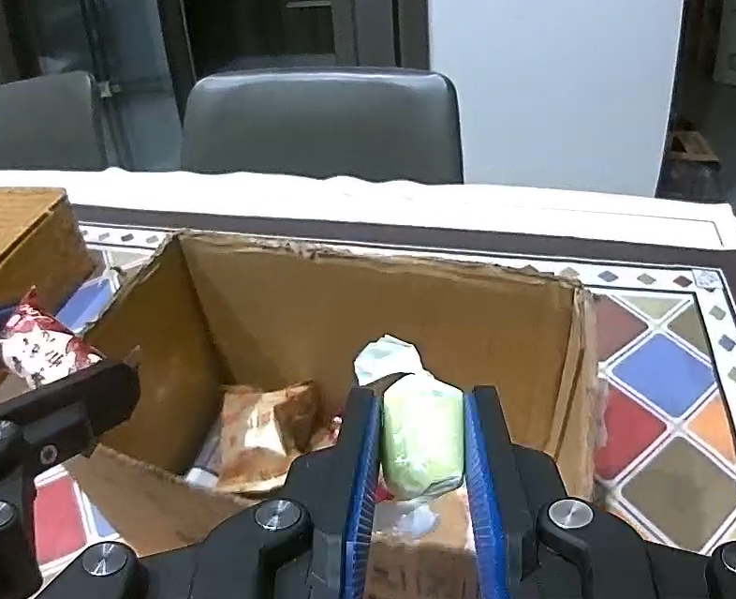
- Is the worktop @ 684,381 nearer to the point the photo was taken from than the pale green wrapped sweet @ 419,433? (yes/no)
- no
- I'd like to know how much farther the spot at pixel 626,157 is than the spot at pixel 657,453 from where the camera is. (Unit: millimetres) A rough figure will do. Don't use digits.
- nine hundred sixty-eight millimetres
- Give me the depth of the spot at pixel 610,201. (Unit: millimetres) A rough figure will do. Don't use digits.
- five hundred ninety-one millimetres
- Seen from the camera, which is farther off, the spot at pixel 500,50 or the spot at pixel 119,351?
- the spot at pixel 500,50
